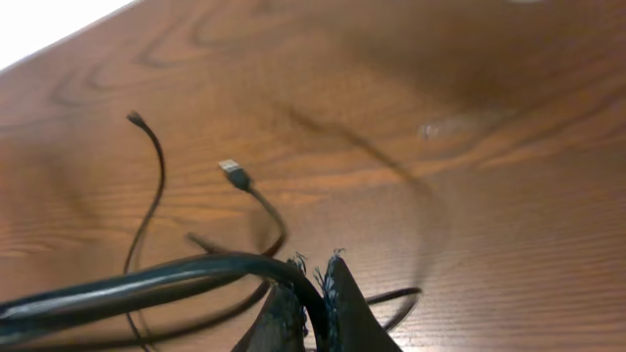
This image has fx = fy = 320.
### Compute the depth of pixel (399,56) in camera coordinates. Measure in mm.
321 millimeters from the camera.

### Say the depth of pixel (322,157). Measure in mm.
It's about 338 millimeters away.

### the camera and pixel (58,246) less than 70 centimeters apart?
Yes

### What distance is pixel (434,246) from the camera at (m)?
Somewhere near 0.289 meters.

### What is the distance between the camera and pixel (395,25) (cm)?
I'd say 32.6 centimeters.

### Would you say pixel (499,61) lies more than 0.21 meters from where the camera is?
Yes

